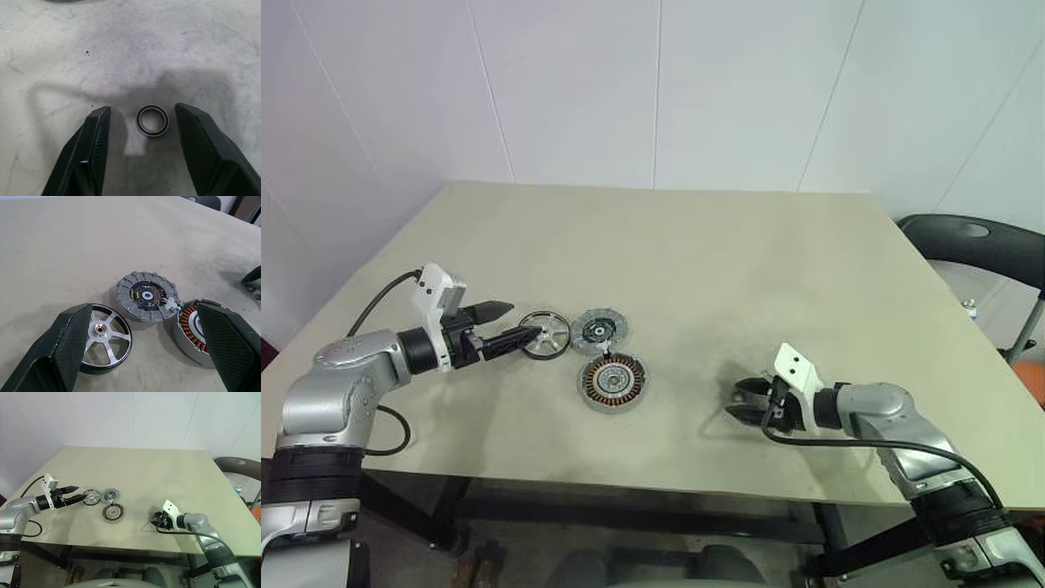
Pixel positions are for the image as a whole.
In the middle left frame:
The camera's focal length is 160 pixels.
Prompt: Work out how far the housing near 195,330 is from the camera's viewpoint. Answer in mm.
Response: ~196 mm

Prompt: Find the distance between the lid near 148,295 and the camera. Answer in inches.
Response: ~8.7 in

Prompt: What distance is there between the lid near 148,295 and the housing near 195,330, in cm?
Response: ~7.4 cm

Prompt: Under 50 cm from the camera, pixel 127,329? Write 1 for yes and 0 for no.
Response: 1

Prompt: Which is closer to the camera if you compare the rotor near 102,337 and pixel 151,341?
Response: the rotor near 102,337

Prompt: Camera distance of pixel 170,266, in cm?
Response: ~32.1 cm

